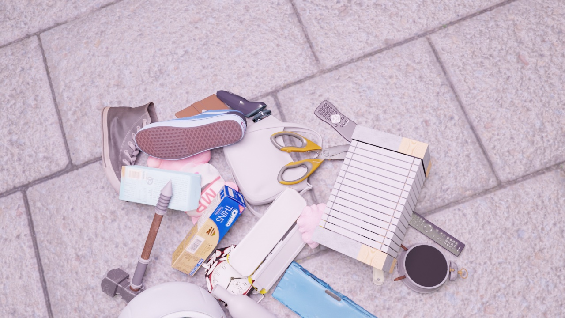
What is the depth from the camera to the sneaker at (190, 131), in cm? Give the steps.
Edge pixels: (136, 145), (246, 121)
Actual size across the view ~ 24.6 cm
Size in pixels = sqrt((246 - 136)**2 + (145 - 121)**2) = 113 px
Focal length ~ 410 px
Depth = focal length * actual size / size in pixels = 410 * 24.6 / 113 = 89.3 cm
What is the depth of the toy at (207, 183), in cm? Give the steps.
Edge pixels: (148, 157), (197, 220)
Actual size across the view ~ 18.3 cm
Size in pixels = sqrt((197 - 148)**2 + (220 - 157)**2) = 80 px
Depth = focal length * actual size / size in pixels = 410 * 18.3 / 80 = 93.8 cm
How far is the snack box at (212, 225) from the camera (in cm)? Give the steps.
Edge pixels: (238, 191), (178, 270)
Actual size across the view ~ 21.4 cm
Size in pixels = sqrt((238 - 178)**2 + (270 - 191)**2) = 99 px
Depth = focal length * actual size / size in pixels = 410 * 21.4 / 99 = 88.6 cm
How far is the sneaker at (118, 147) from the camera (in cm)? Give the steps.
Edge pixels: (116, 107), (118, 193)
Actual size across the view ~ 20.3 cm
Size in pixels = sqrt((118 - 116)**2 + (193 - 107)**2) = 86 px
Depth = focal length * actual size / size in pixels = 410 * 20.3 / 86 = 96.8 cm
